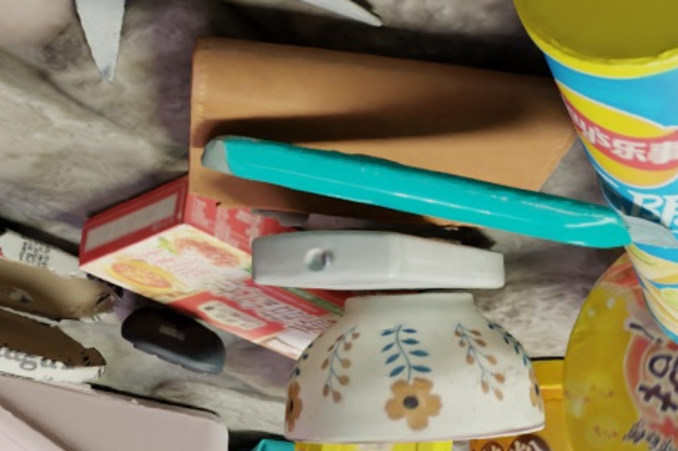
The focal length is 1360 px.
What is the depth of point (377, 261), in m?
0.532
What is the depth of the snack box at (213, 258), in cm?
62.6
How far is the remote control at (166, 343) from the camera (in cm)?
66.6
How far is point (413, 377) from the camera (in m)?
0.560
